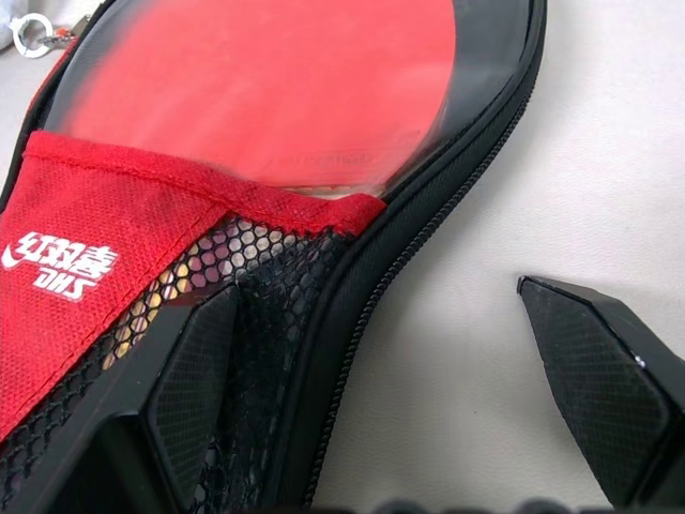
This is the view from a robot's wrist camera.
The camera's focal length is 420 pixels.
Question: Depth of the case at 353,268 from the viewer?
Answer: approximately 9.2 centimetres

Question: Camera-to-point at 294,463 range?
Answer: approximately 8.1 centimetres

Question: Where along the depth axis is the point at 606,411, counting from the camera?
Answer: approximately 7.0 centimetres

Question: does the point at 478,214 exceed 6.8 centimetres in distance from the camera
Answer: yes

